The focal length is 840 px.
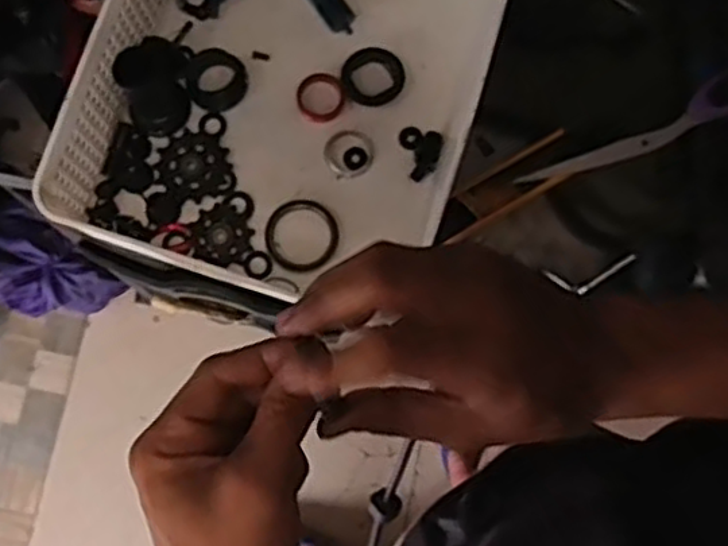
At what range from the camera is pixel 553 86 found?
63.5cm

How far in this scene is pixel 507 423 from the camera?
0.37 metres

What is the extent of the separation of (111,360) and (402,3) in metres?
1.03

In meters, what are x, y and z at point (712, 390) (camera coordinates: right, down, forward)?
(0.151, 0.050, 0.384)

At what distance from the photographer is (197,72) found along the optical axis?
0.59m

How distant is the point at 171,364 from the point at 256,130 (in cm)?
99.4

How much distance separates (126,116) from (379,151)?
18.4cm

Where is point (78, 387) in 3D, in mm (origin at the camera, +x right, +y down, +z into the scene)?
(-497, 197, 1429)

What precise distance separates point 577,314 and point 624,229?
0.23 m

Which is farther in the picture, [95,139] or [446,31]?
[446,31]

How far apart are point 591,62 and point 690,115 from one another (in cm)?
8.4

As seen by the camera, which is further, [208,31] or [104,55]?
[208,31]

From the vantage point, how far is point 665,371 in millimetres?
386

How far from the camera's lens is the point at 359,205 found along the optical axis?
0.58 meters

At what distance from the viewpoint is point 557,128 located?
2.052 ft

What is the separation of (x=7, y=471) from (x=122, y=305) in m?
0.33

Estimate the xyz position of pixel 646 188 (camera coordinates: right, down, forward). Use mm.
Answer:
(195, -61, 598)

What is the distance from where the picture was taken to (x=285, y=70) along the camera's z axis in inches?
23.54

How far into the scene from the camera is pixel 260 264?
57.5 cm

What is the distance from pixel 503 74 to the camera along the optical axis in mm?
637
